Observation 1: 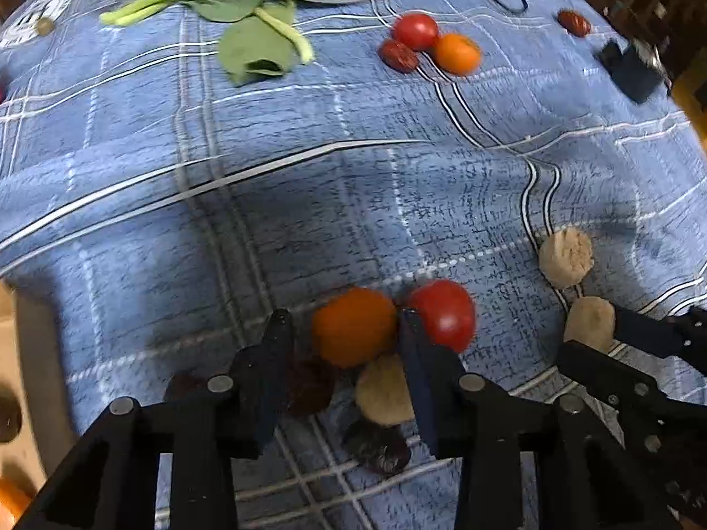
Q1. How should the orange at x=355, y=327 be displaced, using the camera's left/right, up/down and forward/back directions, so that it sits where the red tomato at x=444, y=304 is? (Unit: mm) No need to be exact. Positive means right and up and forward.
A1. (34, 5, 10)

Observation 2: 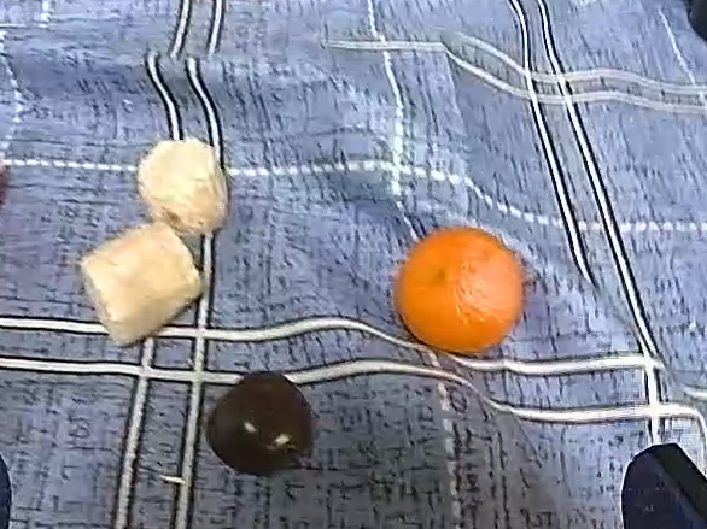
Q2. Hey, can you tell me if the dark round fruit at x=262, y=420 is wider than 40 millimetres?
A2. No

